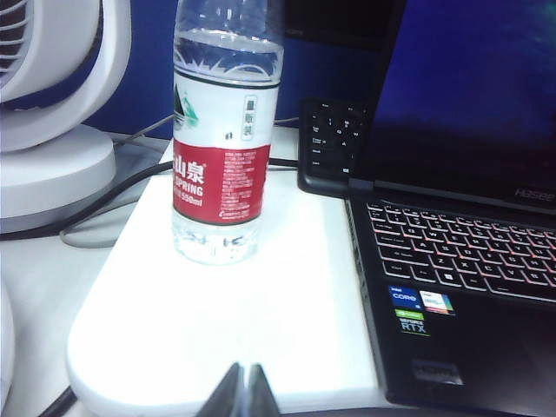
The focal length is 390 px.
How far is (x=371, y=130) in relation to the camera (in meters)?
0.361

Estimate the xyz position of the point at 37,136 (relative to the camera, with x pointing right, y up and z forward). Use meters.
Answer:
(-0.234, 0.069, 0.374)

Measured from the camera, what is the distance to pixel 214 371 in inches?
8.02

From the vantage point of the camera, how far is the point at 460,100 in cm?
34.4

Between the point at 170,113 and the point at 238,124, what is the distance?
39.2 cm

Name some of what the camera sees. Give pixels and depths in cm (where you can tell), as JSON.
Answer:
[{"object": "white bench", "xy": [287, 287], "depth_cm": 27.0}, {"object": "water bottle", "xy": [228, 130]}]

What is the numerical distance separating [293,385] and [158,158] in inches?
16.07

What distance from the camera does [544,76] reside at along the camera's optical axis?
0.331m

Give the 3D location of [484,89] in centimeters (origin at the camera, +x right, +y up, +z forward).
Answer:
(17.0, 10.2, 33.9)

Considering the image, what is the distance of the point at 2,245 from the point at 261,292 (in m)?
0.239

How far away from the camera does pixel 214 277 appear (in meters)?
0.266

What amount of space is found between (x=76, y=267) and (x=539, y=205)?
43.0 centimetres

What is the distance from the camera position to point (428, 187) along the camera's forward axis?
0.387 meters

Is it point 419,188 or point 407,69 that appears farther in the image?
point 419,188

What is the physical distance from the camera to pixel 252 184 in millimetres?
256

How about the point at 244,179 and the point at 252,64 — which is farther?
the point at 244,179

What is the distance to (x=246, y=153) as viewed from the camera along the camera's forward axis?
0.793ft

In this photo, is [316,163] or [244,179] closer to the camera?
[244,179]
